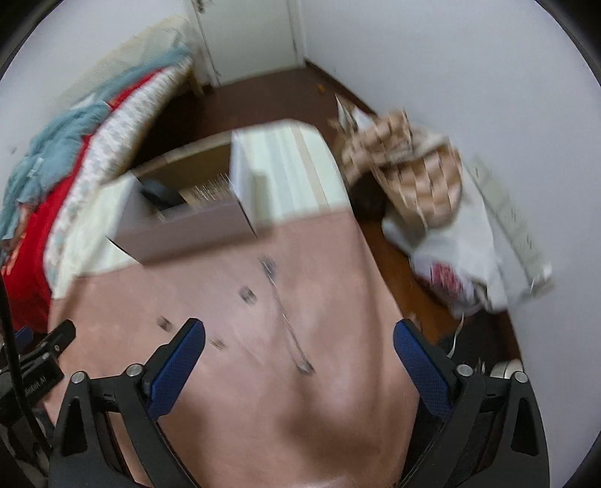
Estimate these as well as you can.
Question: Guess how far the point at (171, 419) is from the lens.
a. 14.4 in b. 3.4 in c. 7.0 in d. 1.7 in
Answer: c

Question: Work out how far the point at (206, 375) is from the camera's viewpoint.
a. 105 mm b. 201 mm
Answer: b

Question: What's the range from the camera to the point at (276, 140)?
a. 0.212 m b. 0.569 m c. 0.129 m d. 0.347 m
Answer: d

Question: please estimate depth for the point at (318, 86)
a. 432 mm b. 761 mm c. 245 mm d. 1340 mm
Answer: d

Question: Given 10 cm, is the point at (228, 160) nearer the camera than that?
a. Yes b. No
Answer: b

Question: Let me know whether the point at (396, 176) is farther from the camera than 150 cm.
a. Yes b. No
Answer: b

